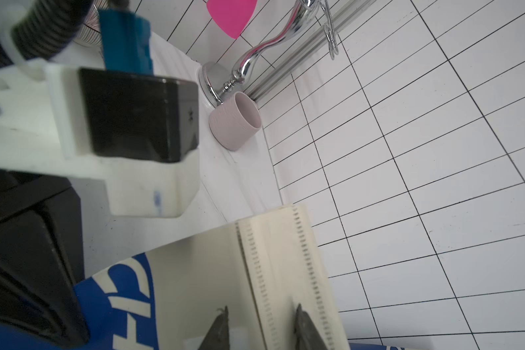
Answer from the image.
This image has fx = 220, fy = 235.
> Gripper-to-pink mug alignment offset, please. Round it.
6 centimeters to the left / 2 centimeters up
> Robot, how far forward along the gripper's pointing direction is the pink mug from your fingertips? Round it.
43 centimeters
